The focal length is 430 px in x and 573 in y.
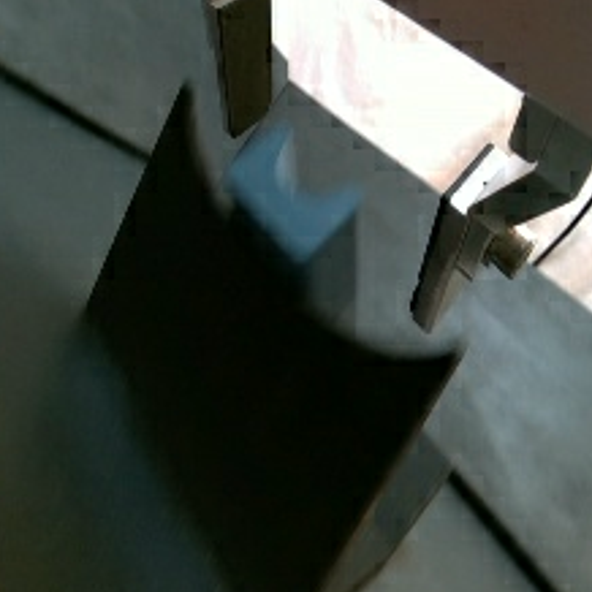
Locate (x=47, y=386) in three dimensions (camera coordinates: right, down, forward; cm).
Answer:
(-7.2, 2.0, 12.4)

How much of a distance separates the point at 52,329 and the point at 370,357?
4.27 inches

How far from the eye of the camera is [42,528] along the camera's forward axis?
0.309 feet

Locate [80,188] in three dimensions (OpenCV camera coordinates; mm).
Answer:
(-126, -47, 247)

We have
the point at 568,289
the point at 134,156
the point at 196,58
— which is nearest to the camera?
the point at 134,156

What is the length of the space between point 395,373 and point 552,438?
27.7 centimetres

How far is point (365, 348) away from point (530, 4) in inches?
2.44

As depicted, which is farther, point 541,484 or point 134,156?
point 134,156

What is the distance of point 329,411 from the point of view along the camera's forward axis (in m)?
0.11

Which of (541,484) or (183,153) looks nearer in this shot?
(183,153)

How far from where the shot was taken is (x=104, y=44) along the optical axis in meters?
0.35

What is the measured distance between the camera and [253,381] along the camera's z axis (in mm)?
121

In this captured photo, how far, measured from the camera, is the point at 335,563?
0.338 feet

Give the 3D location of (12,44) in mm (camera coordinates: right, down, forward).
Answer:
(-199, -132, 294)

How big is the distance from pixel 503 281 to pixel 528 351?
0.208 feet

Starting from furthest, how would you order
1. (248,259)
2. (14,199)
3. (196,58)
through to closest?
(196,58), (14,199), (248,259)

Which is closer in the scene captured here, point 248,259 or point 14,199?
point 248,259

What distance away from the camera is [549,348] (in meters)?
0.35

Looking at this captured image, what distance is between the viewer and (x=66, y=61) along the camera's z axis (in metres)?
0.33

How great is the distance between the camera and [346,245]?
12.2 cm

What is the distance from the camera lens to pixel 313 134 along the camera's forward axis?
0.52 m

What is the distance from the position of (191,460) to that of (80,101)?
11.44 inches

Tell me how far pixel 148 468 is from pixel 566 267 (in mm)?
506
